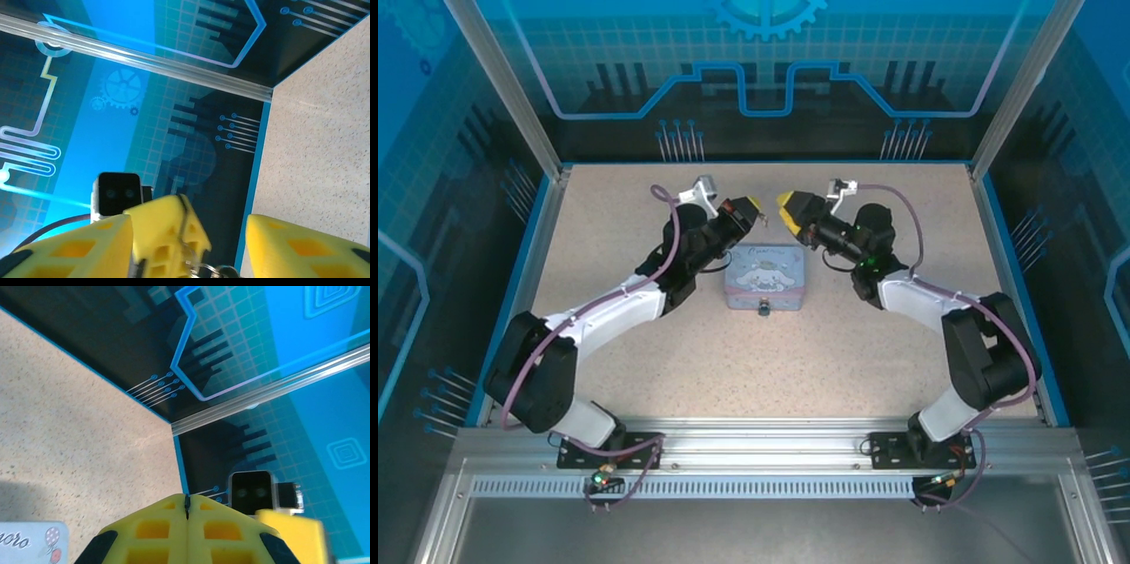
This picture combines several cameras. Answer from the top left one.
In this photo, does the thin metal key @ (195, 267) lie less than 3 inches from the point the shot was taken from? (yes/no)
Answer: No
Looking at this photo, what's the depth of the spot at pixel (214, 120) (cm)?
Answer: About 78.2 centimetres
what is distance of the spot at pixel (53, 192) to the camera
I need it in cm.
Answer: About 69.6 centimetres
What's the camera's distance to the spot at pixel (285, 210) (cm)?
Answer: About 49.9 centimetres
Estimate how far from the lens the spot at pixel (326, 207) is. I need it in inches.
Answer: About 15.0 inches
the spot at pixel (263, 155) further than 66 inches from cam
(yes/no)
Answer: No
